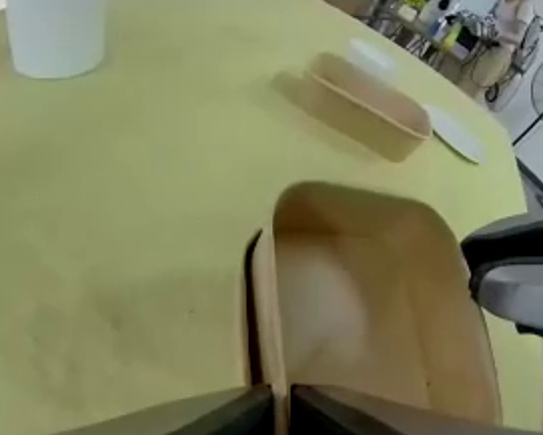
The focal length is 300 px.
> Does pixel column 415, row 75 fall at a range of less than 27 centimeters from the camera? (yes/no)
No.
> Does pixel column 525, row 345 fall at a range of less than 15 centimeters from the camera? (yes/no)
No.
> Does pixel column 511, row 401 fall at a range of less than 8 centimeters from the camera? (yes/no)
No.
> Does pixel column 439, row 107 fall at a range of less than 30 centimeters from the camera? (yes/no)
No.
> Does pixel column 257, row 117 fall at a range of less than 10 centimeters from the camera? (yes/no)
No.
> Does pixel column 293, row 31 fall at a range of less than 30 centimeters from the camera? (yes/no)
No.
